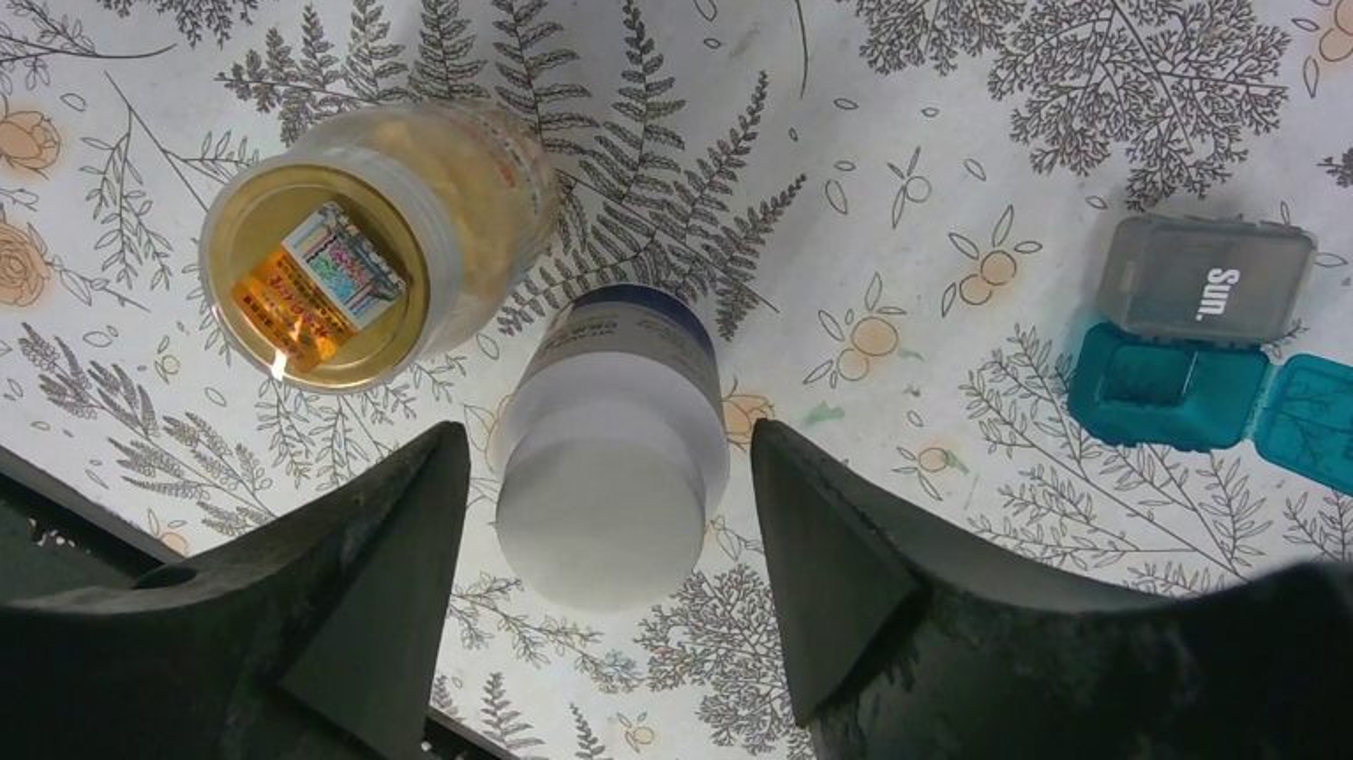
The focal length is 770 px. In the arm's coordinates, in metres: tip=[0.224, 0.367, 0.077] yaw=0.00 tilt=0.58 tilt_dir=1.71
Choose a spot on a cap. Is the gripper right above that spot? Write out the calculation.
Cap: at (597, 505)
Where the gripper would land: (608, 439)
Error right in the picture ≈ -0.001 m
Error up in the picture ≈ -0.006 m
Picture right, in the arm's axes = (cos(yaw), sin(yaw)) = (cos(0.00), sin(0.00)) = (1.000, 0.000)
Picture up, in the arm's axes = (-sin(yaw), cos(yaw)) = (0.000, 1.000)
Move = error right × picture right + error up × picture up = -0.001 × (1.000, 0.000) + (-0.006) × (0.000, 1.000) = (-0.001, -0.006) m
Target = tip + move = (0.224, 0.367) + (-0.001, -0.006) = (0.223, 0.361) m
Distance to move = √((-0.001)² + (-0.006)²) = 0.006 m
Lined up (within 0.02 m)? 0.006 < 0.02, so yes
